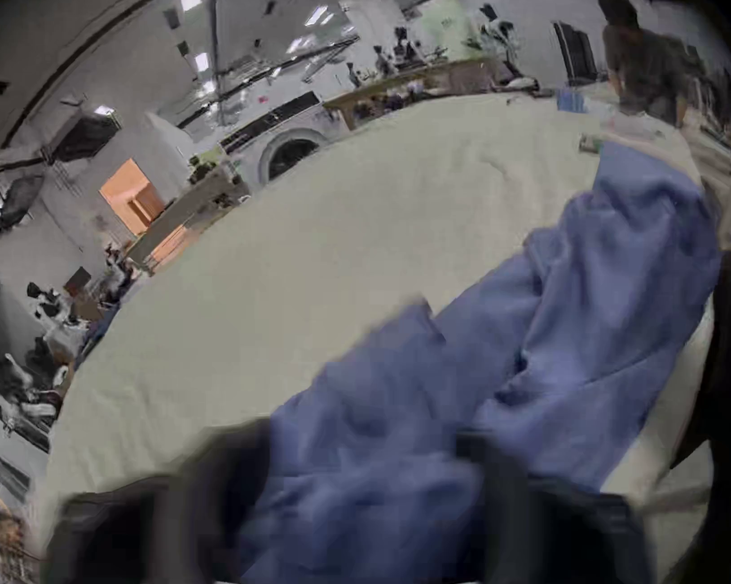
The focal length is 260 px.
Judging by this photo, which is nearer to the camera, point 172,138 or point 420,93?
point 420,93

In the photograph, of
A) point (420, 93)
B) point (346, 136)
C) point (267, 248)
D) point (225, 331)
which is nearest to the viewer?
point (225, 331)

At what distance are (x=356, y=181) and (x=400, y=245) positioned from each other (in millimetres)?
236

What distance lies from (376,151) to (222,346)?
50.5 cm

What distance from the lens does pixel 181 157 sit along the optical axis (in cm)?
432.8

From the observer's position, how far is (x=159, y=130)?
3634mm

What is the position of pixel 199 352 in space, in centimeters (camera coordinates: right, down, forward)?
(-20.1, 7.2, 26.0)

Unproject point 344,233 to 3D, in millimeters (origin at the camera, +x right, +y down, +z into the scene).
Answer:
(-25, -72, 311)

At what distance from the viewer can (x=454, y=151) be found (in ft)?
1.237

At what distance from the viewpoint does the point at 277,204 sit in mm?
546

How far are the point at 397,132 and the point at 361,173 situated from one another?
0.280 m

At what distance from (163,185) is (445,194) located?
6.335 metres

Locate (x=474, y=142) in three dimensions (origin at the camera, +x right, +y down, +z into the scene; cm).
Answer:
(19.8, -26.5, 38.2)

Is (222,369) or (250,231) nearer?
(222,369)

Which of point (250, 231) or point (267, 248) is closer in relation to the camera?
point (267, 248)

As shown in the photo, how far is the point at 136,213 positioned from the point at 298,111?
18.852 feet

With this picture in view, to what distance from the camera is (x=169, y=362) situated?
0.272 metres

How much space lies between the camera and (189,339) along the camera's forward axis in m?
0.290

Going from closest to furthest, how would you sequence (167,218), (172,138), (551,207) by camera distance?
(551,207) < (167,218) < (172,138)

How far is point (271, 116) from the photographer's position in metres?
1.042

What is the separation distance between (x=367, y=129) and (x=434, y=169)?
61.0 cm

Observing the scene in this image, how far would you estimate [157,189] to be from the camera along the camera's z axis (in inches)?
160.87

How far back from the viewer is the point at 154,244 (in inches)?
44.14
